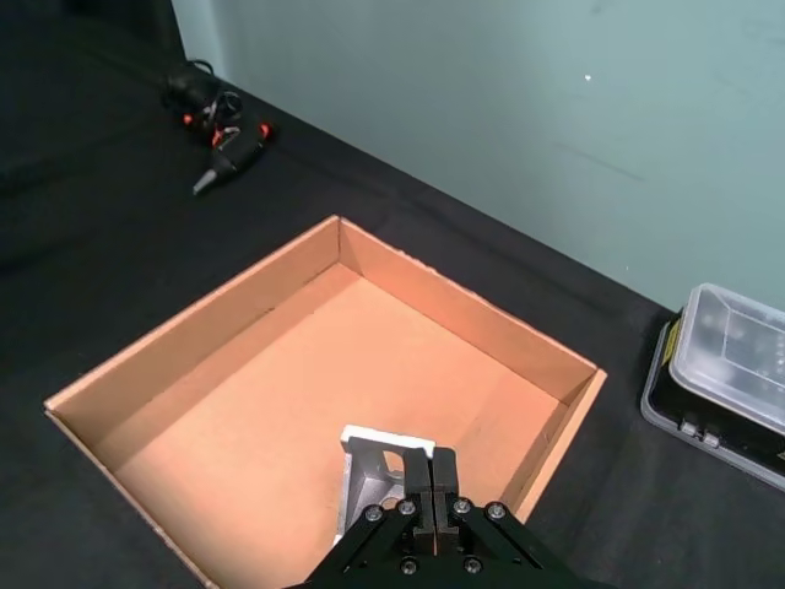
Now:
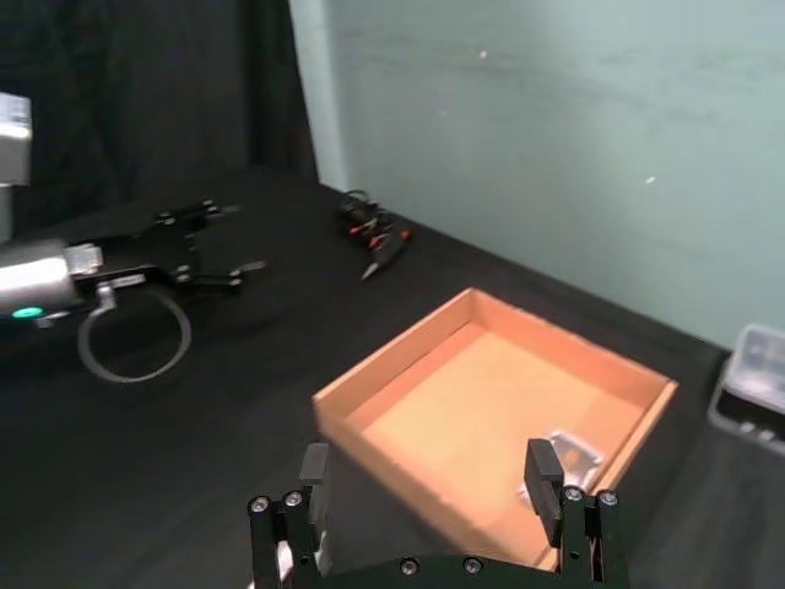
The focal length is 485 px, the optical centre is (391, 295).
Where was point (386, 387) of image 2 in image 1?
[198, 366]
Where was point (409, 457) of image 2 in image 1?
[212, 489]
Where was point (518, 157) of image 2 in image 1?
[431, 36]
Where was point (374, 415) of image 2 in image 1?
[171, 416]
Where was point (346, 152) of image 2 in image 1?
[221, 16]
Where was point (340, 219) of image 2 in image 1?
[170, 100]
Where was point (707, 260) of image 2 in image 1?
[639, 184]
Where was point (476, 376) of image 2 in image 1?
[336, 347]
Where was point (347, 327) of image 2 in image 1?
[157, 266]
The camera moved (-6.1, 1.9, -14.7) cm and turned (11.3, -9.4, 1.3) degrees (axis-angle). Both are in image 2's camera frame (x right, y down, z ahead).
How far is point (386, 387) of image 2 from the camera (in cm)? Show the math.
Match in image 1: (198, 366)
Lens distortion: small
With the camera's turn undone = (198, 366) rotated by (-11.3, 9.4, -1.3) degrees = (281, 465)
Shift in x = 281 - 386 = -105 px
Pixels from centre = 281 - 391 = -110 px
Depth = (focal length * move right - pixels from centre * move ahead) / shift = (485 * (-6.1) - (-110) * (-14.7)) / (-105) = (-2958.5 - 1617) / (-105) = -4575.5 / (-105) = 43.6 cm
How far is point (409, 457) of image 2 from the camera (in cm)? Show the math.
Match in image 1: (212, 489)
Lens distortion: small
With the camera's turn undone = (212, 489) rotated by (-11.3, 9.4, -1.3) degrees = (290, 602)
Shift in y = 602 - 457 = 145 px
Pixels from centre = 602 - 295 = 307 px
Depth = (focal length * move down - pixels from centre * move ahead) / shift = (485 * 1.9 - 307 * (-14.7)) / 145 = (921.5 - (-4512.9)) / 145 = 5434.4 / 145 = 37.5 cm
